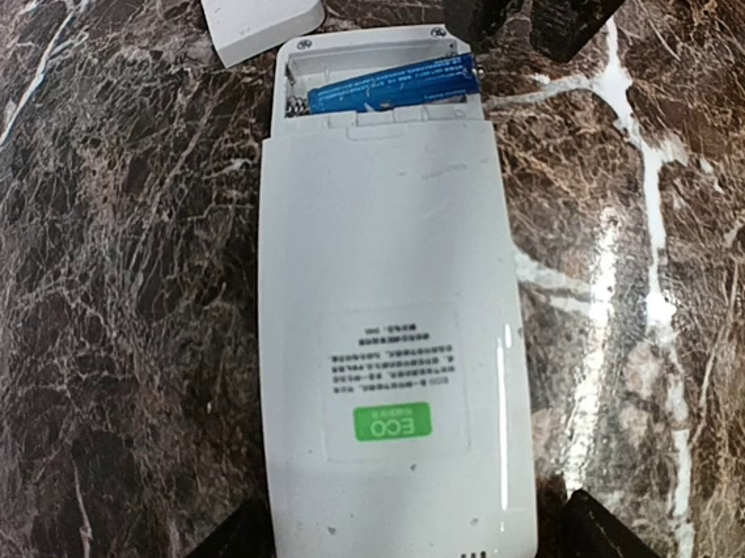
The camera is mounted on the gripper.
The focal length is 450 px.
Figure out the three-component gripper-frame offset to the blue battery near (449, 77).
right: 0.7 centimeters, then up: 9.1 centimeters, then forward: 4.6 centimeters
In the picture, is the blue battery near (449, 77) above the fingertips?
yes
